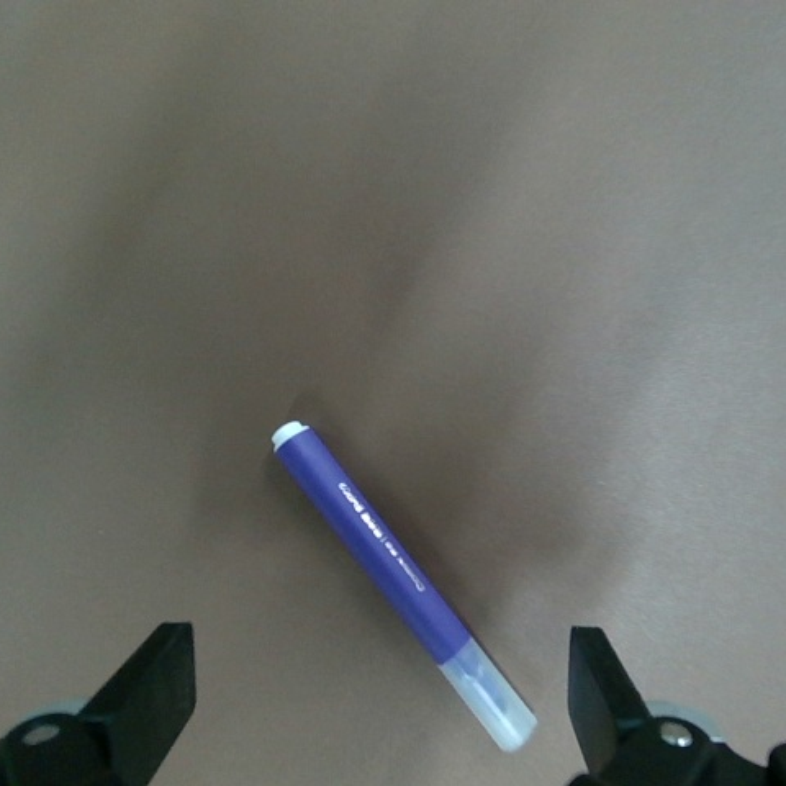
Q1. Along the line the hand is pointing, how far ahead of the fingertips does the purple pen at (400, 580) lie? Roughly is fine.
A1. approx. 5 centimeters

